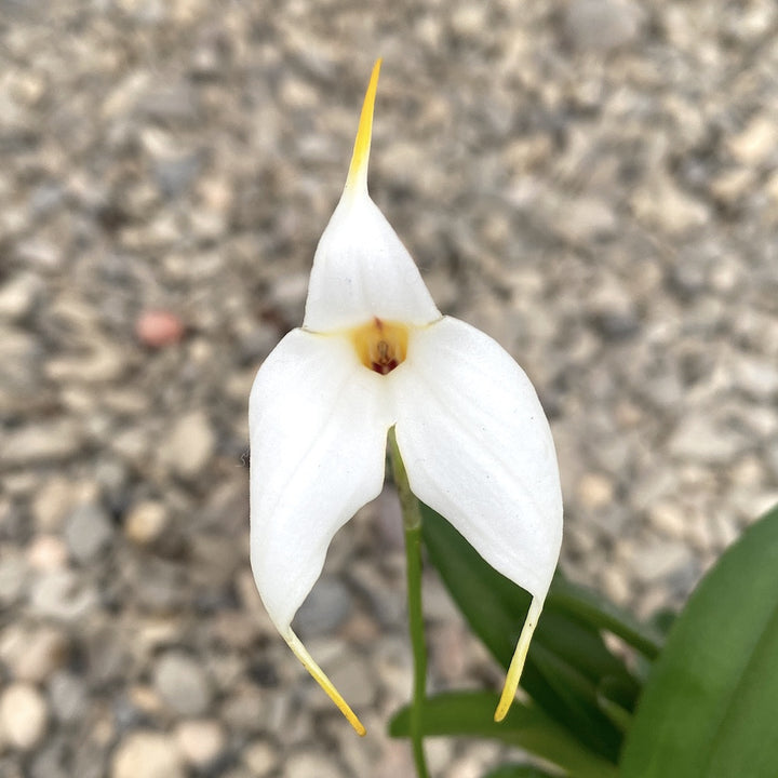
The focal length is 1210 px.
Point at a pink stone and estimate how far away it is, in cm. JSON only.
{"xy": [158, 329], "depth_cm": 32.7}
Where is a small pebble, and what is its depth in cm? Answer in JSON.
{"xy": [182, 683], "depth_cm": 26.6}
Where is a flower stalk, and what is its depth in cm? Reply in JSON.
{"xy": [412, 595], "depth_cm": 16.4}
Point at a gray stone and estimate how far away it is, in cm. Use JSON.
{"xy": [703, 441], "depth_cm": 31.4}
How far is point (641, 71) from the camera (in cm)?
39.2
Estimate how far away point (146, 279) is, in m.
0.341
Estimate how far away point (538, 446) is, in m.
0.147
